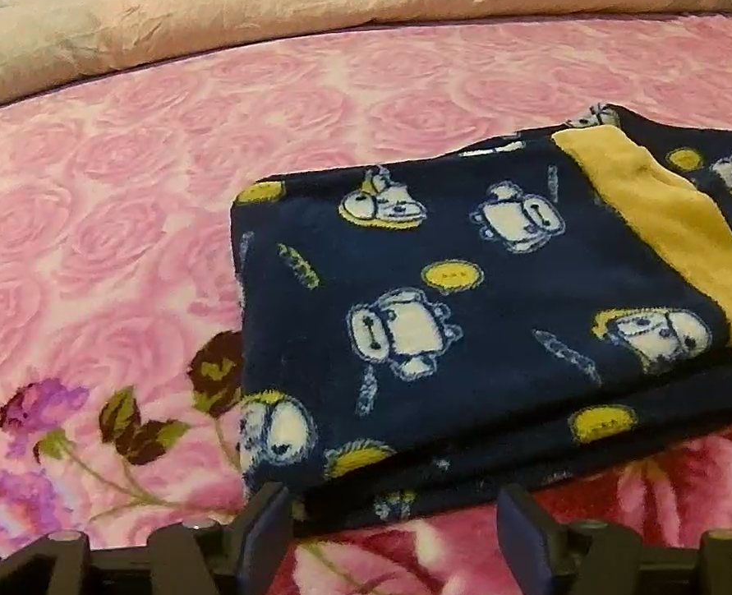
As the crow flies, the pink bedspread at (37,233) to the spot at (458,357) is 391 mm.
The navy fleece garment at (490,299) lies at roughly 309 mm from the camera.
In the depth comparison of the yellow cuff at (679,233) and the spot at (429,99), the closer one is the yellow cuff at (679,233).
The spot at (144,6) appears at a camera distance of 735 mm.
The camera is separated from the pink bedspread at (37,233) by 476 mm.
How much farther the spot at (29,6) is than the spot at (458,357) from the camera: 497 mm.
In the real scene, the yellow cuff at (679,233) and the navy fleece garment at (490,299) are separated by 124 mm, point to point.
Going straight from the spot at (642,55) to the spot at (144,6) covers 666 mm.
